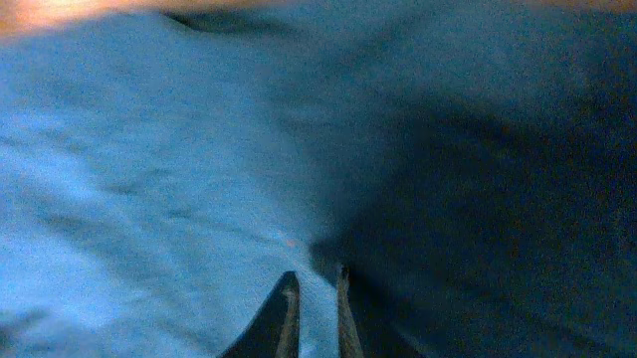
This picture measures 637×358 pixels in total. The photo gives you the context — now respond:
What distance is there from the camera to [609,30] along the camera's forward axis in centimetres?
9.0

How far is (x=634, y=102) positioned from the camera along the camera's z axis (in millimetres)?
90

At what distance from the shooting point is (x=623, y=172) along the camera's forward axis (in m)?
0.09

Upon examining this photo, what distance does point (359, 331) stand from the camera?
0.199ft
